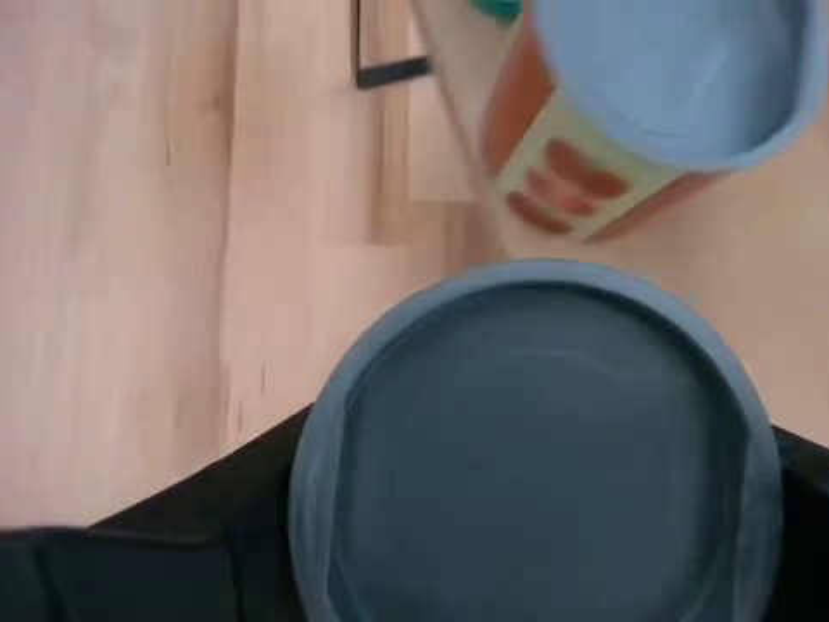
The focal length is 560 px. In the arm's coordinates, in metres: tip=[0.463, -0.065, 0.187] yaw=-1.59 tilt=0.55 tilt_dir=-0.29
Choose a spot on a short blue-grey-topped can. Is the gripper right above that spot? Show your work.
Short blue-grey-topped can: at (534, 476)
Where the gripper would land: (515, 408)
Offset right in the image ≈ -0.005 m (measured parallel to the ground, though from here the point appears right of the landing spot)
Offset up in the image ≈ -0.010 m
Image right, in the arm's axes = (cos(yaw), sin(yaw)) = (cos(-1.59), sin(-1.59)) = (-0.019, -1.000)
Image up, in the arm's axes = (-sin(yaw), cos(yaw)) = (1.000, -0.019)
Move = offset right × image right + offset up × image up = -0.005 × (-0.019, -1.000) + (-0.010) × (1.000, -0.019) = (-0.010, 0.005) m
New position = tip + move = (0.463, -0.065) + (-0.010, 0.005) = (0.453, -0.060) m
Length of the move = √((-0.010)² + 0.005²) = 0.011 m
Lined up (within 0.02 m)? 0.011 < 0.02, so yes
